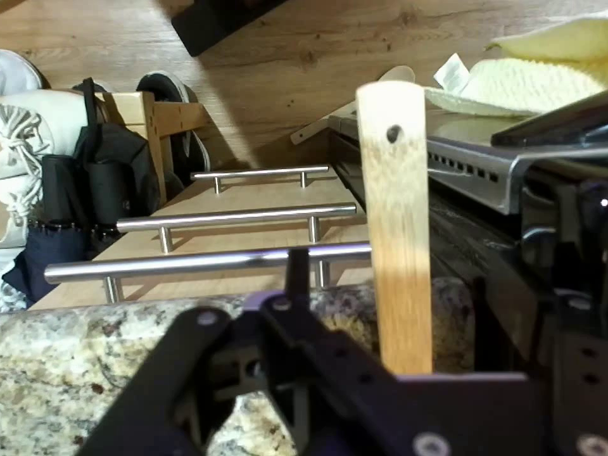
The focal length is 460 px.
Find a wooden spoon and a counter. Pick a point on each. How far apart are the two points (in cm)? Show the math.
Wooden spoon: at (400, 240), depth ≈ 18.7 cm
Counter: at (31, 370), depth ≈ 19.5 cm
Difference across the image ≈ 16.3 cm
Depth difference = 19.5 - 18.7 = 0.8 cm
Total distance = sqrt(difference across the image^2 + depth difference^2) = sqrt(16.3^2 + 0.8^2) = 16.3 cm
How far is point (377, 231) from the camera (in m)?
0.18
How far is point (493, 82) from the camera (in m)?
0.41
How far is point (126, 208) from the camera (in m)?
0.53
